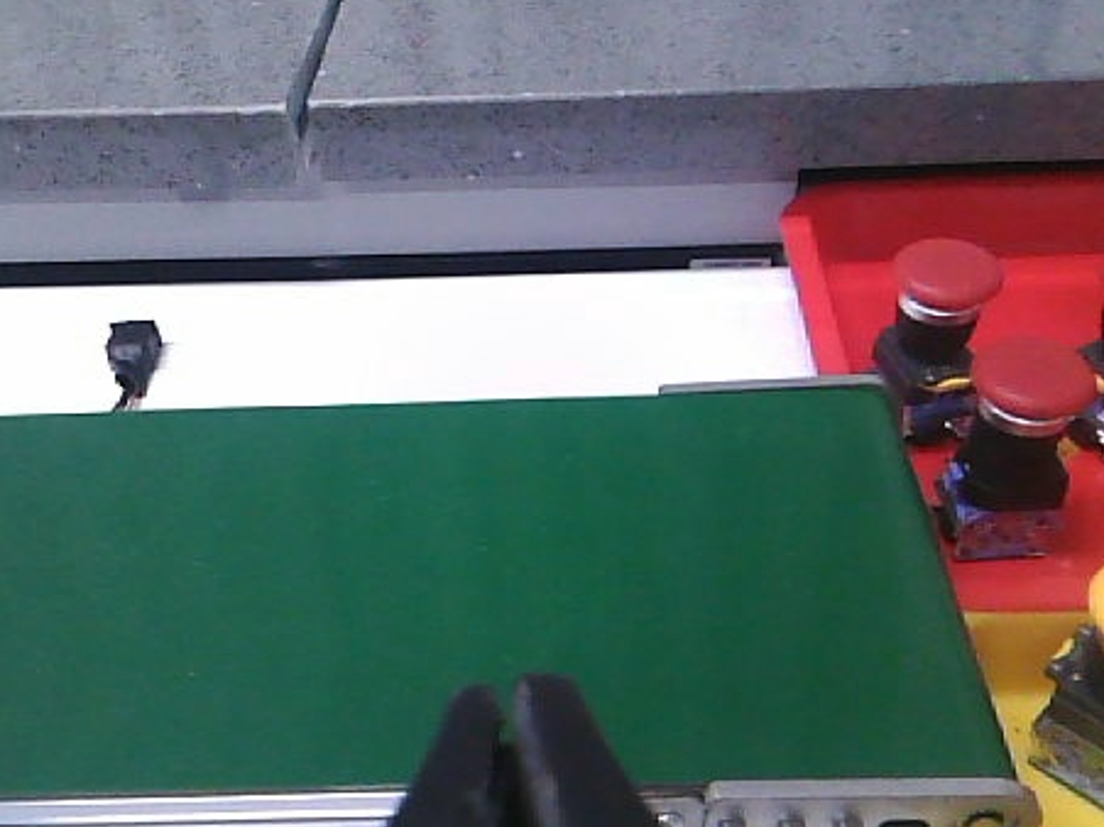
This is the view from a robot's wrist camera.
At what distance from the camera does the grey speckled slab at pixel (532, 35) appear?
55.7 centimeters

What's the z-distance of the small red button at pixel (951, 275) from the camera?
43.0 centimeters

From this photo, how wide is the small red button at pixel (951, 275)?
3.5 centimeters

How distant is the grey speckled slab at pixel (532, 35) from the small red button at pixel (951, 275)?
23.2 centimeters

